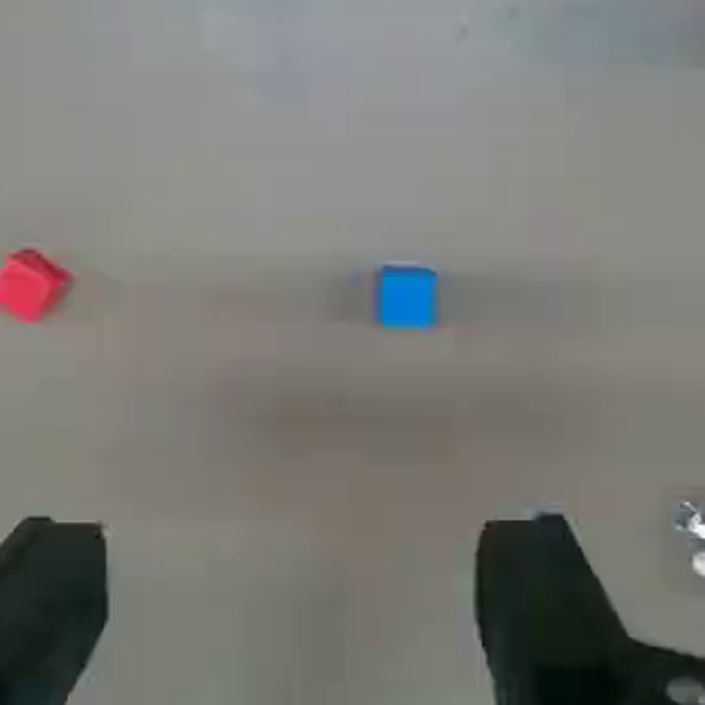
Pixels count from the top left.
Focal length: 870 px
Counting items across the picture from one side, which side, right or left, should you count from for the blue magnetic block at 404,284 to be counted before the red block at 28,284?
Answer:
right
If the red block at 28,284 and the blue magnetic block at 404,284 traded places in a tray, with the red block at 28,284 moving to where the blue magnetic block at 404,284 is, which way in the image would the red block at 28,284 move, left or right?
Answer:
right
